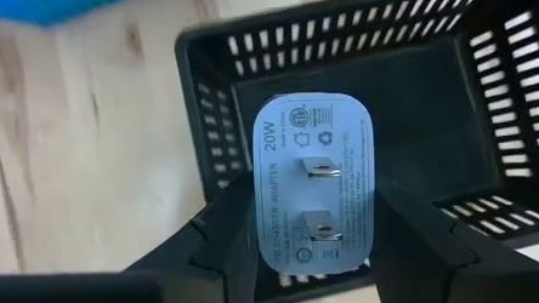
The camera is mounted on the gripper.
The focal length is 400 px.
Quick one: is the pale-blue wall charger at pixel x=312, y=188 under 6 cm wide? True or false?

True

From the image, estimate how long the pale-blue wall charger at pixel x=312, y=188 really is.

4.3 cm

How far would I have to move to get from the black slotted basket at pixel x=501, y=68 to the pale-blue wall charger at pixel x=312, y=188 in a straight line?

15.1 cm

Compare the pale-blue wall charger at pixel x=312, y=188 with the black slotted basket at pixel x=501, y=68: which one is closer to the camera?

The pale-blue wall charger

